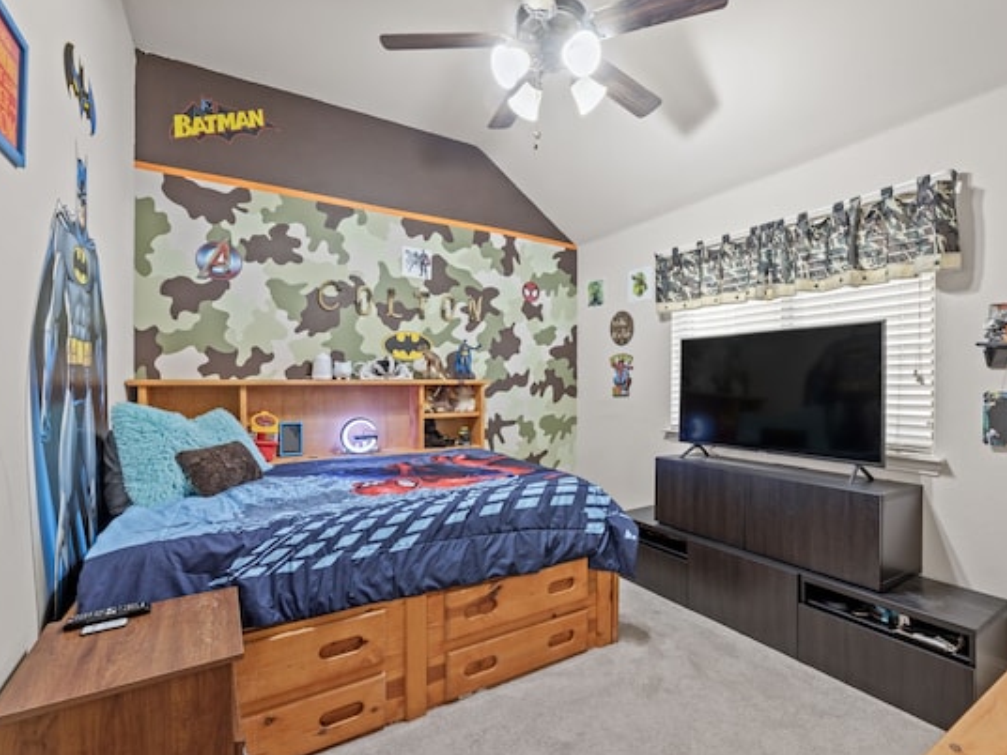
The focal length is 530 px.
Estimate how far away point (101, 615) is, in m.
1.382
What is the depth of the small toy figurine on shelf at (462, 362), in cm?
401.6
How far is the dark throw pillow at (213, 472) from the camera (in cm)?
221.5
